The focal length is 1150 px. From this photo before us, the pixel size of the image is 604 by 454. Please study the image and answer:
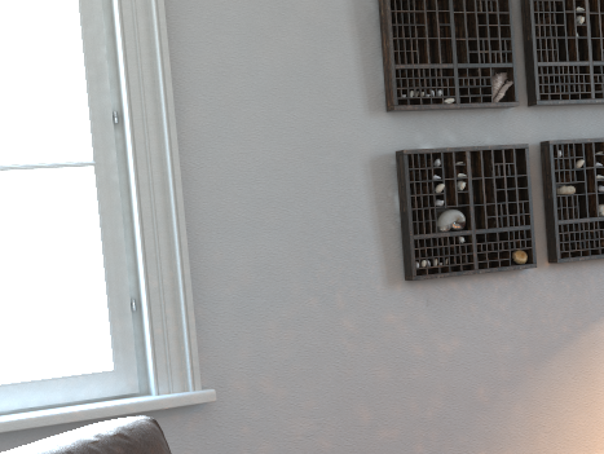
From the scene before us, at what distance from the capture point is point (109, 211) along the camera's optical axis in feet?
11.0

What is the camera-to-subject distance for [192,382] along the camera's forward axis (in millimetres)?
3336

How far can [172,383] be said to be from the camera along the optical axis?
11.0 ft

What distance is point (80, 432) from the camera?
96.8 inches

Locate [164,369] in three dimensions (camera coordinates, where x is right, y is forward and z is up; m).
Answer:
(-0.39, 3.34, -0.41)

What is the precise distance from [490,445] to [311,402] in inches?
25.9

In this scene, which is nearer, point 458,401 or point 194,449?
point 194,449

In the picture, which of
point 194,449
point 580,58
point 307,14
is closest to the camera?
point 194,449

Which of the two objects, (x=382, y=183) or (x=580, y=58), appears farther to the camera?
(x=580, y=58)

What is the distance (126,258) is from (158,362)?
318mm

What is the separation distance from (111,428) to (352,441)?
1195 mm

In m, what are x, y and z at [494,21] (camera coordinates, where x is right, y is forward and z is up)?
(0.64, 3.78, 0.68)

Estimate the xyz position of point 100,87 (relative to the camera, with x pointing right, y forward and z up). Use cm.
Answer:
(-58, 338, 40)

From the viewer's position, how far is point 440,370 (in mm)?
3676

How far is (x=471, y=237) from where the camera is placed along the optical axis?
3684mm

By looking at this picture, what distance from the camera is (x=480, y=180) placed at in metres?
3.71

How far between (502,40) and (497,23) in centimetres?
6

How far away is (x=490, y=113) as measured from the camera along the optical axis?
150 inches

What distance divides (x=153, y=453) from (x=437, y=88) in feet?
5.45

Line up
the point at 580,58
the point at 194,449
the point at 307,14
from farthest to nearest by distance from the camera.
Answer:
the point at 580,58
the point at 307,14
the point at 194,449

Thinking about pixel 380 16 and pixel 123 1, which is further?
pixel 380 16

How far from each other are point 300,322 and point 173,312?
40 cm

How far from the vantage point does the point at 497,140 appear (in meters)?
3.81
